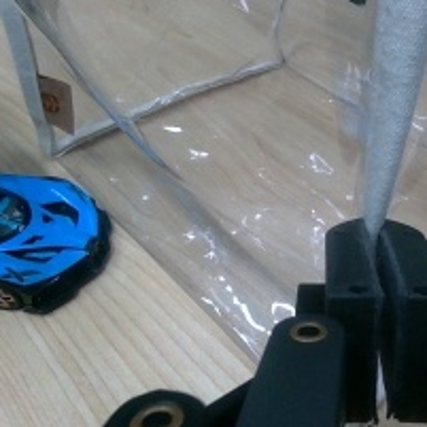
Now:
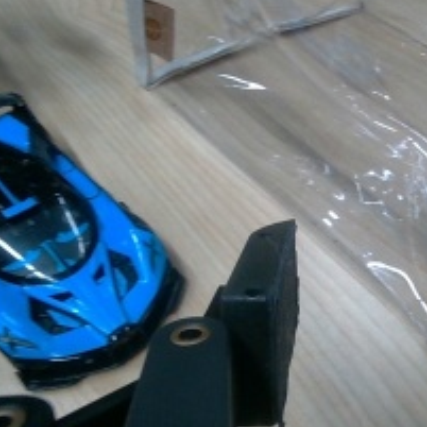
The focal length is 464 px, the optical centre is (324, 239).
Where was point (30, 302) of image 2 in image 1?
out of view
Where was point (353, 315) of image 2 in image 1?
hidden
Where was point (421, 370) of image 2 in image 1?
out of view
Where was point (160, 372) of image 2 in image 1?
on the gripper
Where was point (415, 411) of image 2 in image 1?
out of view
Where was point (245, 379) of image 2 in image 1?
on the gripper
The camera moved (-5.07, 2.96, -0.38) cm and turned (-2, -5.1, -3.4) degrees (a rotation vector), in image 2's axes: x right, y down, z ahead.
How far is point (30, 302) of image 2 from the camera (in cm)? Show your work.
In image 1: out of view, so can't triangulate
Estimated depth: about 16.1 cm
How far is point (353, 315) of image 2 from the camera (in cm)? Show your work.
In image 1: hidden, so can't triangulate
Estimated depth: about 19.1 cm
